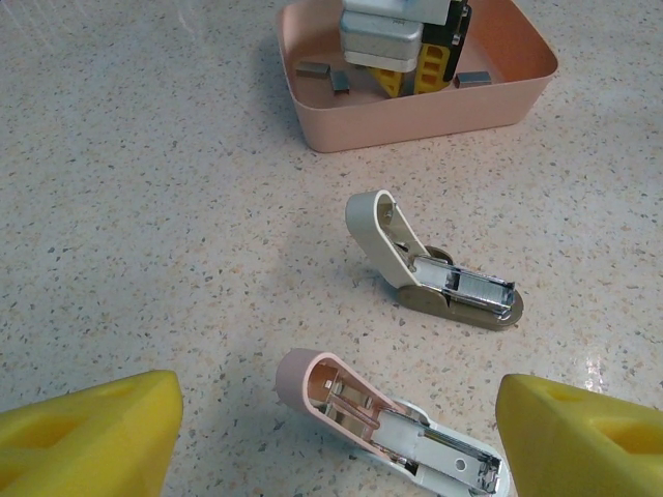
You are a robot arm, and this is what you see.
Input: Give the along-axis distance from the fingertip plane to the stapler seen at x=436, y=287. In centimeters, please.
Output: 10.9 centimeters
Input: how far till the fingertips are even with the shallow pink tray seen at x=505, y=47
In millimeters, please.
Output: 292 millimeters
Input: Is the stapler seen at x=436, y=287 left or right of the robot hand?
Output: right
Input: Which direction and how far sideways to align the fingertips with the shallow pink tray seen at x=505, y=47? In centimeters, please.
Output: 13.2 centimeters right
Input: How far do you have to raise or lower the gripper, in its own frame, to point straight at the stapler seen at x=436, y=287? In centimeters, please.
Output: 3.9 centimeters down
